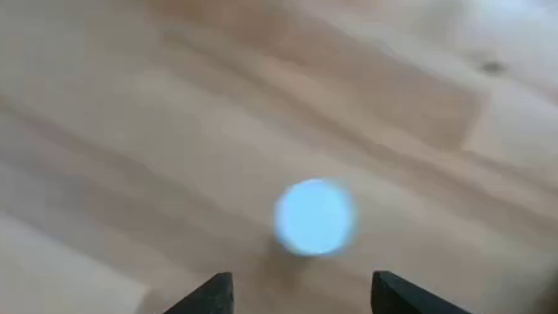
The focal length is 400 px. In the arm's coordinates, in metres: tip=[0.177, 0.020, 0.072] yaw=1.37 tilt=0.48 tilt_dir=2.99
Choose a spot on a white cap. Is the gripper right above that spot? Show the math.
White cap: pixel (314, 212)
Spot straight below the gripper: (297, 278)
Offset right in the image ≈ 0.003 m
Offset up in the image ≈ 0.023 m
Image right, in the arm's axes = (cos(yaw), sin(yaw)) = (cos(1.37), sin(1.37)) = (0.199, 0.980)
Image up, in the arm's axes = (-sin(yaw), cos(yaw)) = (-0.980, 0.199)
Move = offset right × image right + offset up × image up = 0.003 × (0.199, 0.980) + 0.023 × (-0.980, 0.199) = (-0.022, 0.008) m
Target = tip + move = (0.177, 0.020) + (-0.022, 0.008) = (0.155, 0.028) m
Length of the move = √((-0.022)² + 0.008²) = 0.023 m
Lined up (within 0.02 m)? 0.023 ≥ 0.02, so no
